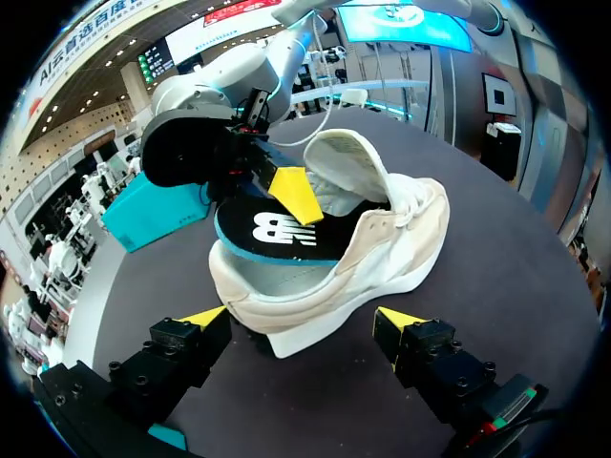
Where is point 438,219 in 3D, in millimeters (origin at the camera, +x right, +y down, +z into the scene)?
(144, -15, 180)

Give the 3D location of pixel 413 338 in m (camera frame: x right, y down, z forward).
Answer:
(0.043, 0.041, 0.063)

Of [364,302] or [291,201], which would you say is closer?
[291,201]

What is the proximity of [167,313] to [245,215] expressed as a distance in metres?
0.253

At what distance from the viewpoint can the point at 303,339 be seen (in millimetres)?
165

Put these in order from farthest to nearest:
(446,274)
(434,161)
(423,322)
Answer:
1. (434,161)
2. (446,274)
3. (423,322)

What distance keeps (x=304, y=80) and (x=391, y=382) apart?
130.54 inches

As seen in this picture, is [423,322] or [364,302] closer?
[423,322]

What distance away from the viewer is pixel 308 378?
15.6cm

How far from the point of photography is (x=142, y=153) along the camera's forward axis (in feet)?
0.368

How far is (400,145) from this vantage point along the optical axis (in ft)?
1.432

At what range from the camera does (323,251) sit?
131 millimetres

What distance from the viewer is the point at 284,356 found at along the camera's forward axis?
0.168 m

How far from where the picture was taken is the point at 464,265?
0.187 metres

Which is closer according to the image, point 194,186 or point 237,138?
point 237,138

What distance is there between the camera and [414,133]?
479 mm

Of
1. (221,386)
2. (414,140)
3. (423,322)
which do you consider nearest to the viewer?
(423,322)

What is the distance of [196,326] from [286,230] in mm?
82

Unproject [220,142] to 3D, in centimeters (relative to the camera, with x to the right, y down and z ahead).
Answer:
(-7.1, -7.8, 14.9)

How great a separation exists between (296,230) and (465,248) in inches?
8.94

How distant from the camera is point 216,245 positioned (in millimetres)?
135

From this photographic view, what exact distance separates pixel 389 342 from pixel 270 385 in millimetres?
142

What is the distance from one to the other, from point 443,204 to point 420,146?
0.323 meters
